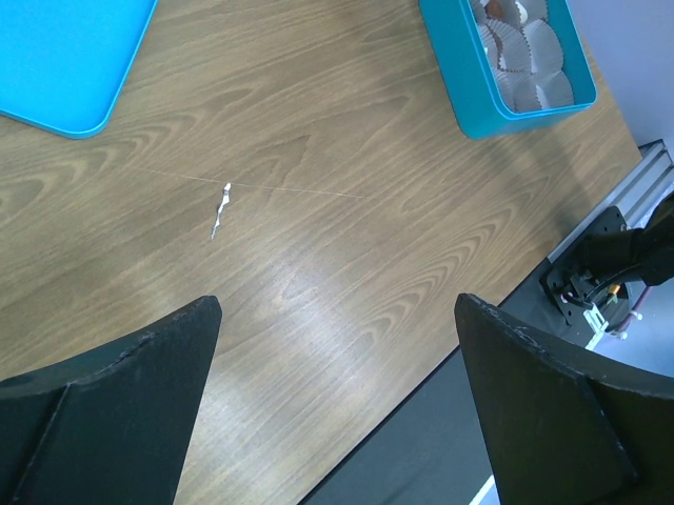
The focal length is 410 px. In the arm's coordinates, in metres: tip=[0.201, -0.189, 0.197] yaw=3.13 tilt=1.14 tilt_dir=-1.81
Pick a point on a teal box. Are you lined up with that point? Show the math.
Teal box: pixel (482, 115)
Where the gripper would land if lowered straight down: (232, 325)
Error right in the image ≈ 0.241 m
Error up in the image ≈ 0.218 m
Image right, in the arm's axes = (cos(yaw), sin(yaw)) = (cos(3.13), sin(3.13)) = (-1.000, 0.012)
Image up, in the arm's axes = (-sin(yaw), cos(yaw)) = (-0.012, -1.000)
Move = error right × image right + error up × image up = 0.241 × (-1.000, 0.012) + 0.218 × (-0.012, -1.000) = (-0.244, -0.215) m
Goal = tip + move = (0.201, -0.189) + (-0.244, -0.215) = (-0.043, -0.404) m
Length of the move = √((-0.244)² + (-0.215)²) = 0.325 m
Lined up (within 0.02 m)? 0.325 ≥ 0.02, so no
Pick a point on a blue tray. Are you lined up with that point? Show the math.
Blue tray: pixel (68, 52)
Where the gripper would land if lowered straight down: (232, 325)
Error right in the image ≈ -0.126 m
Error up in the image ≈ 0.192 m
Image right, in the arm's axes = (cos(yaw), sin(yaw)) = (cos(3.13), sin(3.13)) = (-1.000, 0.012)
Image up, in the arm's axes = (-sin(yaw), cos(yaw)) = (-0.012, -1.000)
Move = error right × image right + error up × image up = -0.126 × (-1.000, 0.012) + 0.192 × (-0.012, -1.000) = (0.124, -0.194) m
Goal = tip + move = (0.201, -0.189) + (0.124, -0.194) = (0.325, -0.383) m
Length of the move = √(0.124² + (-0.194)²) = 0.230 m
Lined up (within 0.02 m)? 0.230 ≥ 0.02, so no
